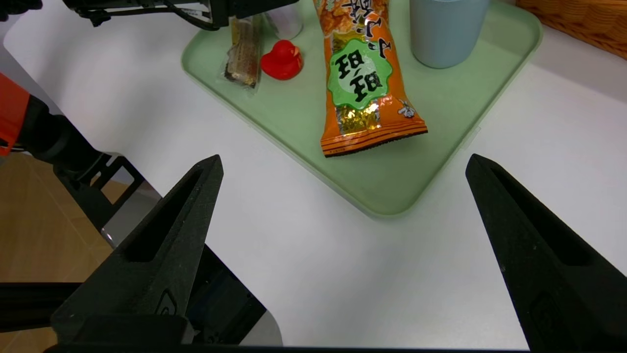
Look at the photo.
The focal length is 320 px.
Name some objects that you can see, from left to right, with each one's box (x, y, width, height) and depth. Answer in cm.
1. green tray: [181, 0, 361, 216]; 33.1 cm
2. clear plastic snack packet: [220, 15, 43, 76]; 38.3 cm
3. red rubber duck: [261, 40, 42, 40]; 37.4 cm
4. orange snack package: [314, 0, 113, 157]; 31.8 cm
5. gray cup: [410, 0, 80, 68]; 29.1 cm

